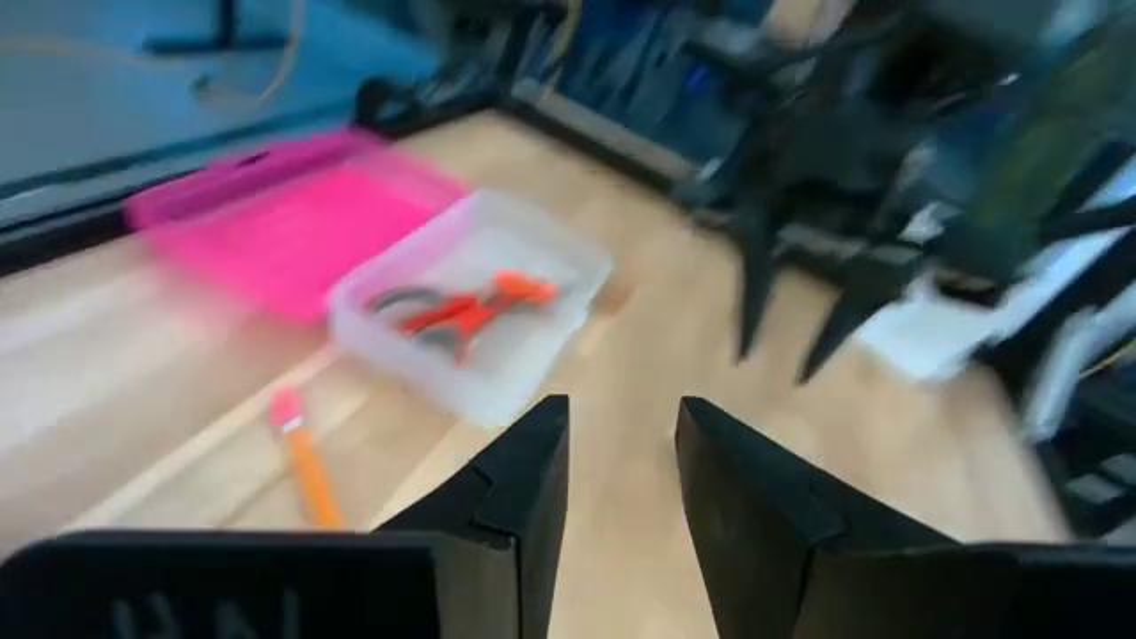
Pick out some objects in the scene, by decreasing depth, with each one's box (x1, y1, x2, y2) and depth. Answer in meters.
- clear plastic container: [328, 190, 612, 426], 0.518 m
- pink plastic lid: [126, 130, 467, 323], 0.430 m
- orange scissors: [371, 272, 557, 364], 0.401 m
- orange pencil: [270, 387, 344, 529], 0.314 m

